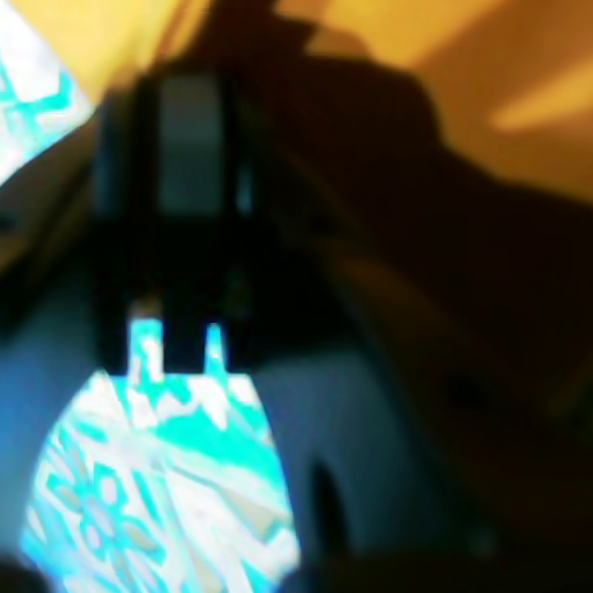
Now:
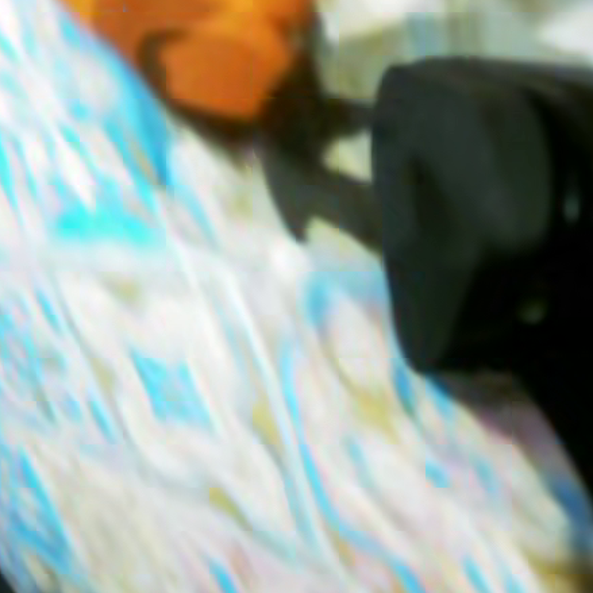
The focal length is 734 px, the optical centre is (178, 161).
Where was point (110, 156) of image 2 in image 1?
[252, 395]
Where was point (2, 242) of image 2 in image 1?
[100, 422]
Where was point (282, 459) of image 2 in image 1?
out of view
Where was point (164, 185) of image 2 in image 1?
hidden
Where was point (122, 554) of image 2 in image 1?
out of view
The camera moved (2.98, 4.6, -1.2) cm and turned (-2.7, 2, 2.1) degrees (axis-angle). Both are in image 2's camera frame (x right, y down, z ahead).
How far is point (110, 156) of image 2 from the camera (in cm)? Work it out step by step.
Same point in image 1: (252, 395)
Lens distortion: small
With the camera's turn undone = (252, 395) rotated by (2.7, -2, -2.1) degrees = (233, 354)
Parallax in y = 354 - 156 = 198 px
Pixels from centre = 354 - 161 = 193 px
Depth = (focal length · move down - pixels from centre · move ahead) / parallax = (734 · 4.6 - 193 · (-1.2)) / 198 = (3376.4 - (-231.6)) / 198 = 3608 / 198 = 18.2 cm
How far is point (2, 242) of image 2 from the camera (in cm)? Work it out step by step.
Same point in image 1: (100, 422)
Lens distortion: small
With the camera's turn undone = (100, 422) rotated by (2.7, -2, -2.1) degrees = (84, 388)
Parallax in y = 388 - 242 = 146 px
Pixels from centre = 388 - 161 = 227 px
Depth = (focal length · move down - pixels from centre · move ahead) / parallax = (734 · 4.6 - 227 · (-1.2)) / 146 = (3376.4 - (-272.4)) / 146 = 3648.8 / 146 = 25.0 cm
